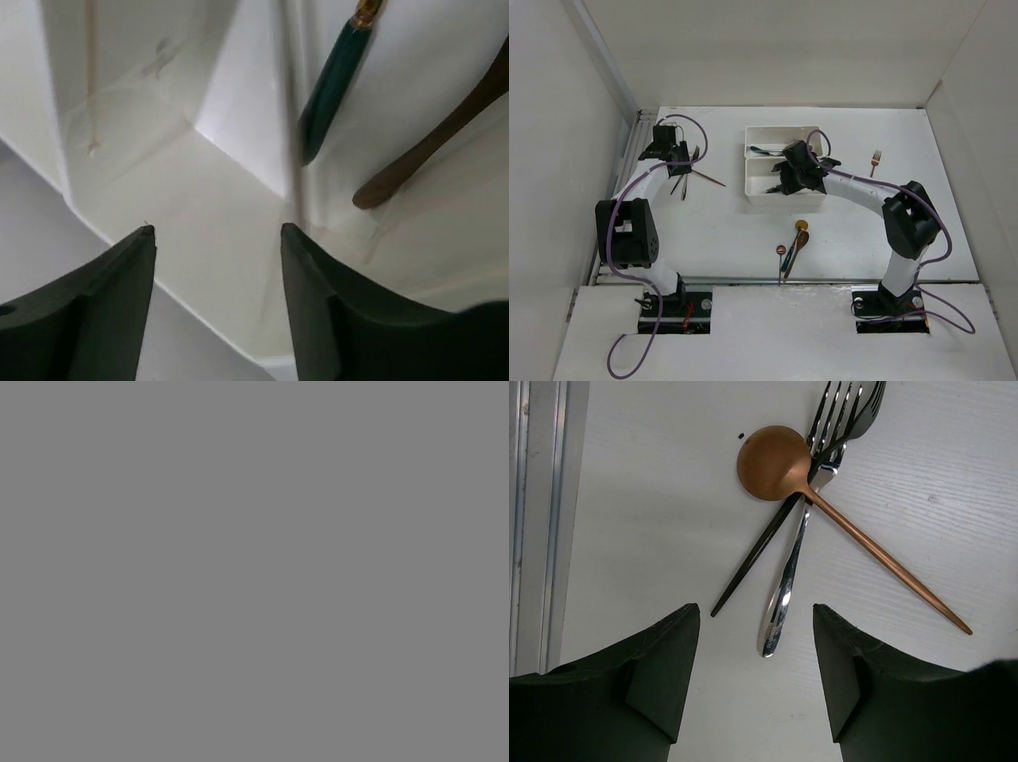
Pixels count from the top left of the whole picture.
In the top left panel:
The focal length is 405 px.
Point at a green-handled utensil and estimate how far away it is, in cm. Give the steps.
Location: (333, 85)
Endpoints: (336, 40), (363, 52)
Size in pixels = sqrt((363 - 336)^2 + (52 - 40)^2) = 30 px
Real size: about 1.1 cm
Distance from the camera = focal length * real size / size in pixels = 405 * 1.1 / 30 = 14.9 cm
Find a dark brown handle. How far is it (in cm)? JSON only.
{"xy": [455, 126], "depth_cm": 15.2}
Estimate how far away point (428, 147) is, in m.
0.164
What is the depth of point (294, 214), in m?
0.255
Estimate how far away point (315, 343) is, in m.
0.082
